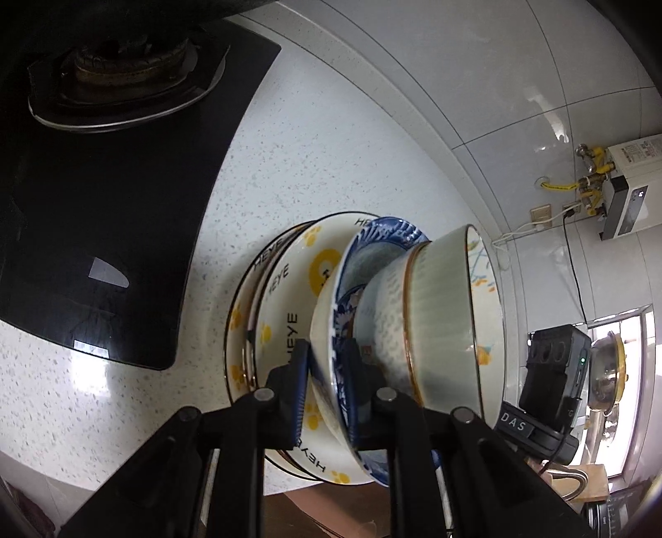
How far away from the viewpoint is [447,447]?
6.2 cm

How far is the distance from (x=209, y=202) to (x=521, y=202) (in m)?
0.851

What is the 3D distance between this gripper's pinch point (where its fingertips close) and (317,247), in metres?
0.058

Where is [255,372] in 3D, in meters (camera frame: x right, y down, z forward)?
(-0.035, 0.044, 0.112)

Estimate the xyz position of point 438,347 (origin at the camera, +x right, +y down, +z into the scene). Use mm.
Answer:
(44, 27, 92)

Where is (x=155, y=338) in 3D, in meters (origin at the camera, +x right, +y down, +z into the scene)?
(-0.098, 0.034, 0.118)

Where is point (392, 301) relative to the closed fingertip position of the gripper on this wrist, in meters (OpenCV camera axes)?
(0.030, -0.024, -0.016)

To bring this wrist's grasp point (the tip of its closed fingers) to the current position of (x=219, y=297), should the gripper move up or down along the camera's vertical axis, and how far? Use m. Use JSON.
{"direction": "up", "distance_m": 0.023}

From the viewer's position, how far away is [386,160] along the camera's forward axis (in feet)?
1.124

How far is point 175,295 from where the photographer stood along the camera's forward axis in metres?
0.131

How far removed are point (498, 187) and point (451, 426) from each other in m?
0.749

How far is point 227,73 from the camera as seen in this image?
0.178 metres

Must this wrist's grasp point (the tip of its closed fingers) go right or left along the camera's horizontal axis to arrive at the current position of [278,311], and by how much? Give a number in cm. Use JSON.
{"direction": "left", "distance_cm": 2.5}

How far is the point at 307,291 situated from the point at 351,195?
6.34 inches

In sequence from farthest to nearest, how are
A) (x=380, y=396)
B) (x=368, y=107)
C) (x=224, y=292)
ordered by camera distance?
(x=368, y=107) > (x=224, y=292) > (x=380, y=396)

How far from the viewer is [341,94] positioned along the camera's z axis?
12.17 inches

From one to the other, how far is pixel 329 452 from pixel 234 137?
242mm

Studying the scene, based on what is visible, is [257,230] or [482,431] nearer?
[482,431]

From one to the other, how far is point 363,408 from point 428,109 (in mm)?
536

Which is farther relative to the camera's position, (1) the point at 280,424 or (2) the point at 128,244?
(2) the point at 128,244

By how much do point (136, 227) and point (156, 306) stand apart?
0.050 metres

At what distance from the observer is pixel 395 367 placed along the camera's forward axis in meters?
0.102

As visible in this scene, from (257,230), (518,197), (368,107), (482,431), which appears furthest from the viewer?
(518,197)

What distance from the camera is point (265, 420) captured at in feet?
0.233

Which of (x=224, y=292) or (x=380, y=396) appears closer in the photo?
(x=380, y=396)

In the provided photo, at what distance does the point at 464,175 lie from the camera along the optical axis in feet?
1.804

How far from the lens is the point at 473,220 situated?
2.157 feet
